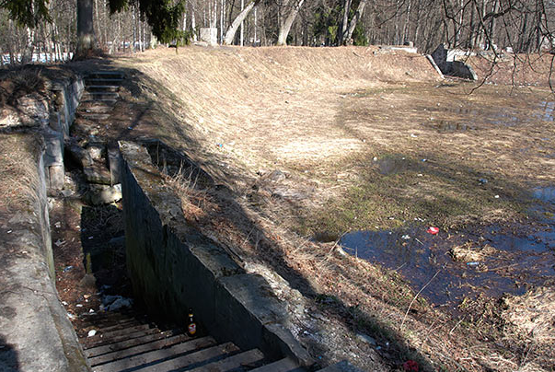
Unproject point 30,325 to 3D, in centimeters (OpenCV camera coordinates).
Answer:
(-146, 83, 271)

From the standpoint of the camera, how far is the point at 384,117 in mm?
15792

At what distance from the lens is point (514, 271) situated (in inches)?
225

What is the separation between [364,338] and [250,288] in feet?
2.99

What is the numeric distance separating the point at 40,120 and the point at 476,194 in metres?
7.69

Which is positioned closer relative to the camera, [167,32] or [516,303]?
[516,303]

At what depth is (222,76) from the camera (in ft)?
59.4

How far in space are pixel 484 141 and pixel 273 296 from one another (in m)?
11.1

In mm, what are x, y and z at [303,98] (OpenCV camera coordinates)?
(1086, -3694, 19188)

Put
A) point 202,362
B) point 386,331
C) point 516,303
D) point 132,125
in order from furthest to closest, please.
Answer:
point 132,125, point 516,303, point 386,331, point 202,362

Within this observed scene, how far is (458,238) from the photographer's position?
6.65 meters

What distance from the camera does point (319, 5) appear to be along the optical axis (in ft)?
20.2

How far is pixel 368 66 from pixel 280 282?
24648 mm

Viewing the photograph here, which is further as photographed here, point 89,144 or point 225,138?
point 225,138

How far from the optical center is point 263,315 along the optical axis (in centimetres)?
299

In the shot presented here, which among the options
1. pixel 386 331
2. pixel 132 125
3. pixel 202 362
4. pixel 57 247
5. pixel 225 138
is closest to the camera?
pixel 202 362

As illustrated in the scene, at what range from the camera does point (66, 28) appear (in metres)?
28.7

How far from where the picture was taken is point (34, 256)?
3627 millimetres

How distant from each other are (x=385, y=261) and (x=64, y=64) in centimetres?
1016

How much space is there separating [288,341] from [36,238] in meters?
2.52

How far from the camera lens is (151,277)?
5.03m

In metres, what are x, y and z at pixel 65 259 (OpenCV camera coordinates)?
(-2.84, 0.98, 6.13)

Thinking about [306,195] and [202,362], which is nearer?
[202,362]
